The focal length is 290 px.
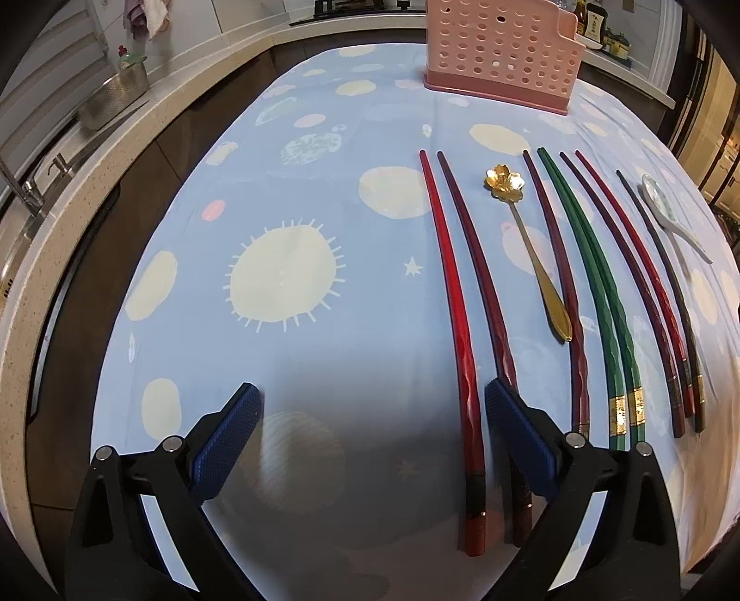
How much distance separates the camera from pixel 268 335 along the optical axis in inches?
5.10

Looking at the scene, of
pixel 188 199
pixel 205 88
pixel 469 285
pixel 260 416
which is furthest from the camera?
pixel 205 88

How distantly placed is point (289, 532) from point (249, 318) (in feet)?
0.343

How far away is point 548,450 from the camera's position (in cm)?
6.1

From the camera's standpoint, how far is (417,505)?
3.56 inches

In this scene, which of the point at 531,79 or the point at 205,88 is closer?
the point at 531,79

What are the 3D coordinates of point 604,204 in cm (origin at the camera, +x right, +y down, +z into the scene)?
(18.1, -7.4, 15.6)

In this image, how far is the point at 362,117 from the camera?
0.220 meters

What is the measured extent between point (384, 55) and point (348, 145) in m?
0.291

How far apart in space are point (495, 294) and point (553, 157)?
6.32 inches

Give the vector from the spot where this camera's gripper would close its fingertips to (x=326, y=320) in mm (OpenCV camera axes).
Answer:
(-20, -25, 0)

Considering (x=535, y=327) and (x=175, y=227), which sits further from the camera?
(x=175, y=227)

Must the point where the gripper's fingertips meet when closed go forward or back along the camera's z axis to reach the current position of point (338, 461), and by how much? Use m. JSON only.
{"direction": "back", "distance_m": 0.029}

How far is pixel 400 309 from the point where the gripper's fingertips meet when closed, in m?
0.033

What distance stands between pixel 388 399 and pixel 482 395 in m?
0.040

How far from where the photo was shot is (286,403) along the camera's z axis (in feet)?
0.375

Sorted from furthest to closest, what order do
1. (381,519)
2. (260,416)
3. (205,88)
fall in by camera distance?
(205,88) → (260,416) → (381,519)

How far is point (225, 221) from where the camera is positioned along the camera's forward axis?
0.559 feet

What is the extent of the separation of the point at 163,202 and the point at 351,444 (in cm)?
42.5

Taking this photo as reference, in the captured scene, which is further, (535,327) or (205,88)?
(205,88)

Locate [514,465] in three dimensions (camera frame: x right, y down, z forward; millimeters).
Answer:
(59, 68, 92)

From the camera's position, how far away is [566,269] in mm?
130

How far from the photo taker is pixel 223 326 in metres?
0.134

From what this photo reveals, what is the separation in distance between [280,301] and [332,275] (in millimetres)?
29

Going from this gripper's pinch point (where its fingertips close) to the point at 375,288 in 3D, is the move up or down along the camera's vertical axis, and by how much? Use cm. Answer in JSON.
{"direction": "up", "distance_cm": 4.0}

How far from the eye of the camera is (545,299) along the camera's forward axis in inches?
4.92

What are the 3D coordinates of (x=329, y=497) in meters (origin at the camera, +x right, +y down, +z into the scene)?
(-0.017, 0.080, 0.095)
